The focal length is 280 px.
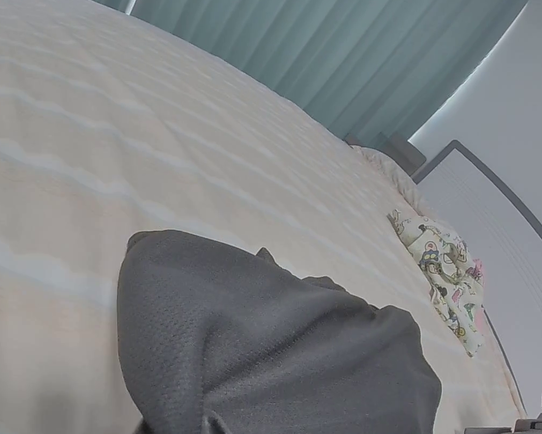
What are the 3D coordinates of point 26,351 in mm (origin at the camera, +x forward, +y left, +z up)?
(67, 87, -47)

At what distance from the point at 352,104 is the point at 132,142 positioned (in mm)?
1747

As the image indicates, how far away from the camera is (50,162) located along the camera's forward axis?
0.455 feet

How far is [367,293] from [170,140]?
268 millimetres

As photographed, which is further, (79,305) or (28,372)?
(79,305)

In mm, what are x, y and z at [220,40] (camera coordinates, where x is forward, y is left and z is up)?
(1328, 203, 907)

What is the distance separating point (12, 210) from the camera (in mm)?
100

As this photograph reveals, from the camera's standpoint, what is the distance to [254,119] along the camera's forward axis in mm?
540

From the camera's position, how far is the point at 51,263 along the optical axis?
0.323 feet

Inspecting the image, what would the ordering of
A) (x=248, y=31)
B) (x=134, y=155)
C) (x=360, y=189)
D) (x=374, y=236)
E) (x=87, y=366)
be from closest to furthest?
(x=87, y=366), (x=134, y=155), (x=374, y=236), (x=360, y=189), (x=248, y=31)

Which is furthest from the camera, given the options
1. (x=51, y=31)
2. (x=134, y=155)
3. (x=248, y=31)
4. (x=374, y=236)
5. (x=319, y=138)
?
(x=248, y=31)

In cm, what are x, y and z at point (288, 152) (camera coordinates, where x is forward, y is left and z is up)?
(51.1, -3.2, 11.4)

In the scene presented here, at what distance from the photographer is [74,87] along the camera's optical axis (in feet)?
0.732

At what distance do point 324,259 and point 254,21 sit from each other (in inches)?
56.59

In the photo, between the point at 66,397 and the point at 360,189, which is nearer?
the point at 66,397

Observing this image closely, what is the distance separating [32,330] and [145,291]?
5.0cm

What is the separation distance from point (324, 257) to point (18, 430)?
0.287m

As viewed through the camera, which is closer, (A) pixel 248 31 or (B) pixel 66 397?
(B) pixel 66 397

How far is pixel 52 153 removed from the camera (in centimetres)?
14.5

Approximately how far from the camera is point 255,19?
4.259 ft

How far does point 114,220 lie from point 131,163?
65 millimetres

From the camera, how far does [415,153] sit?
5.815ft

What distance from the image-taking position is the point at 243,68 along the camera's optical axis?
145.0cm
